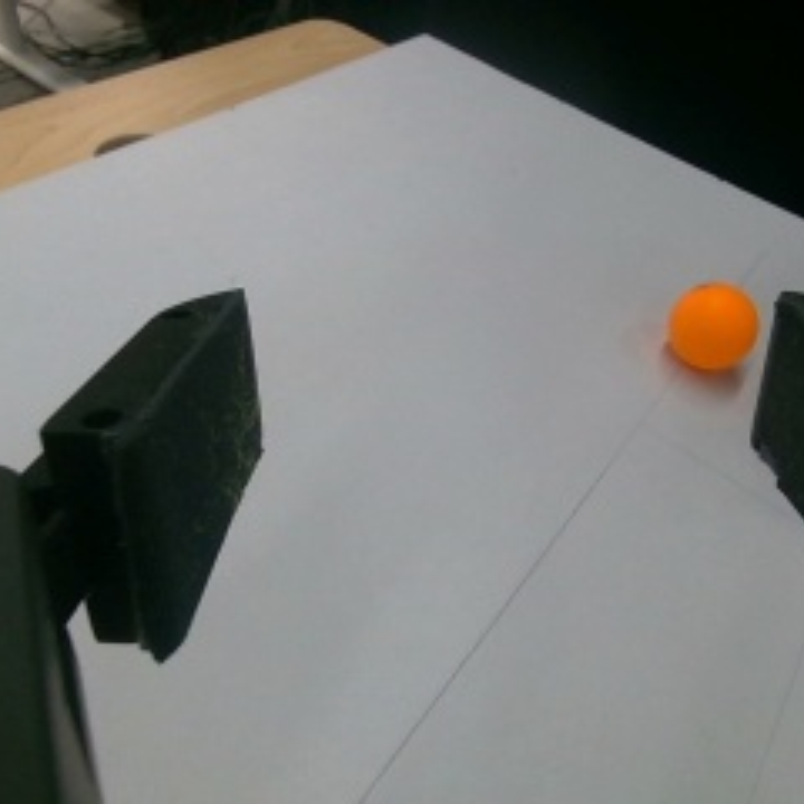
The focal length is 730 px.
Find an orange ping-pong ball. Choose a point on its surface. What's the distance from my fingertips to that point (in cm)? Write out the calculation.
Where the fingertips would meet: at (493, 371), depth ≈ 10.8 cm
Orange ping-pong ball: at (715, 313), depth ≈ 32.4 cm
Forward = object depth − fingertip depth = 32.4 − 10.8 = 21.6 cm
Right of the fingertips ≈ 10.8 cm
Down from the fingertips ≈ -3.5 cm
Total distance = √(forward² + right² + down²) = √(21.6² + 10.8² + (-3.5)²) = 24.4 cm
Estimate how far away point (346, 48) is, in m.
0.564
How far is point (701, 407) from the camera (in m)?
0.333
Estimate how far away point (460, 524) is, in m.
0.264
